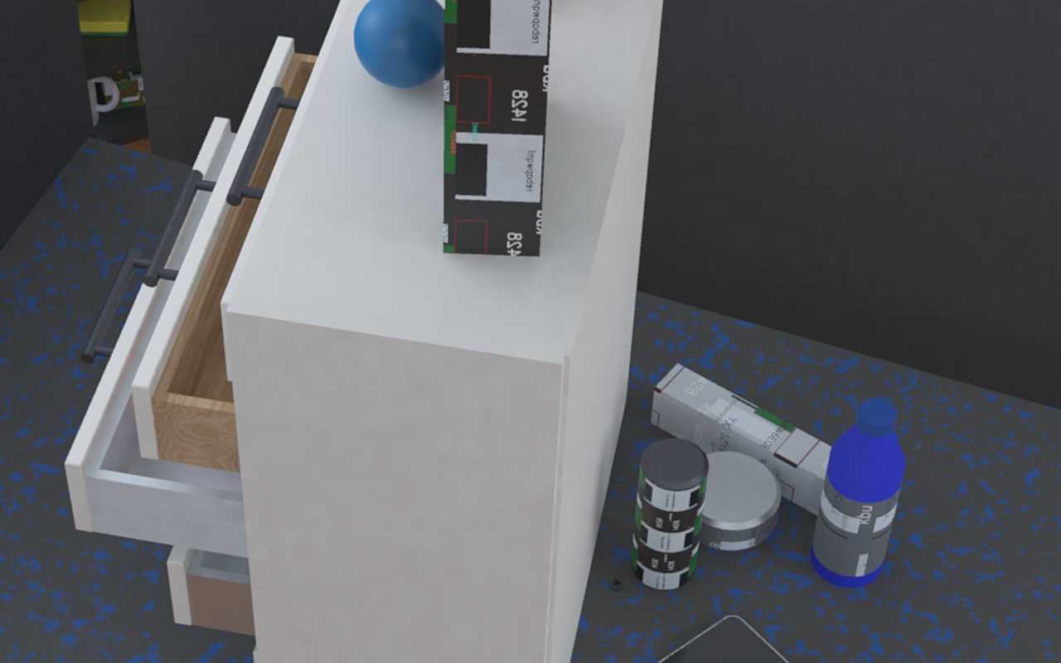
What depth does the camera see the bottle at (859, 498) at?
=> Close to 1.79 meters.
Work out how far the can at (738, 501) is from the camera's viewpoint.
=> It's about 1.88 meters away.
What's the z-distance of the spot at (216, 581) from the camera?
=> 1.64 meters, roughly.
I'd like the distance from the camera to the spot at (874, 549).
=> The depth is 1.84 meters.
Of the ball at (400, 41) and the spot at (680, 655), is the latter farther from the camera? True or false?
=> True
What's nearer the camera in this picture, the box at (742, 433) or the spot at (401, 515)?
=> The spot at (401, 515), I think.
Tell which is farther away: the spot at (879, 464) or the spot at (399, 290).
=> The farther one is the spot at (879, 464).
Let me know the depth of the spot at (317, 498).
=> Looks like 1.51 meters.
